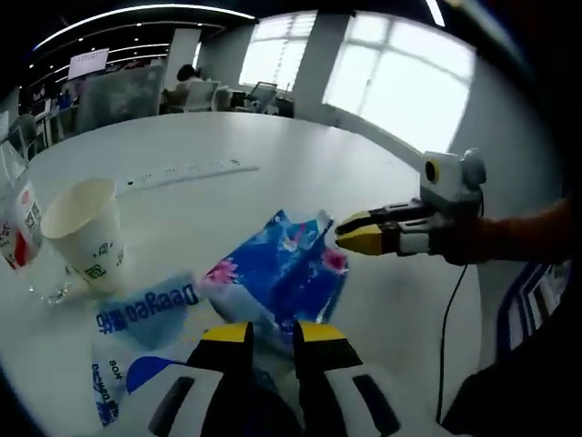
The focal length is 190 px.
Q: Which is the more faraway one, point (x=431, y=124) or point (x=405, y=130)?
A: Point (x=405, y=130)
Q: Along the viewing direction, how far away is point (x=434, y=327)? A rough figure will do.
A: 0.2 meters
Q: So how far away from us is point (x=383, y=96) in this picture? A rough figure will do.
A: 1.6 meters
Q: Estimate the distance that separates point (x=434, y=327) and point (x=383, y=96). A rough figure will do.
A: 2.3 meters
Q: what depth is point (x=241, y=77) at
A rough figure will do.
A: 2.9 meters
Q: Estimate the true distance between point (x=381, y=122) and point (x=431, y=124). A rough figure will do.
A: 0.6 meters
